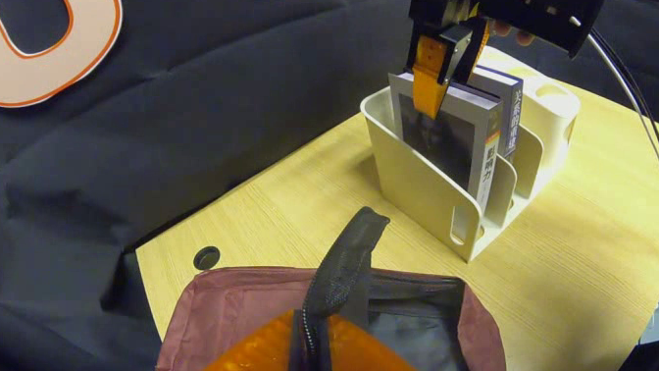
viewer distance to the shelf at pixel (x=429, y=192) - 42.3 cm
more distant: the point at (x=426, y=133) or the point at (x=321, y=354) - the point at (x=426, y=133)
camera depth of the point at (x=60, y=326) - 33.2 cm
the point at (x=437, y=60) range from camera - 19.5 cm
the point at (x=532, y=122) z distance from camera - 46.3 cm
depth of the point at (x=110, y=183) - 44.7 cm
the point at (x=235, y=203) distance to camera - 62.6 cm
